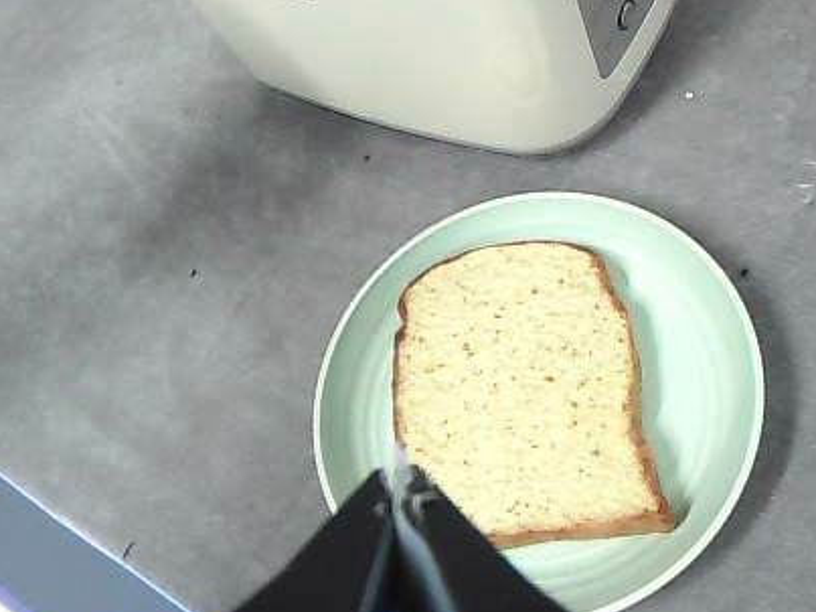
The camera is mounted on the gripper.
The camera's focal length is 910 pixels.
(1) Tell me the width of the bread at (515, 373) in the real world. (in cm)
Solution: 11.2
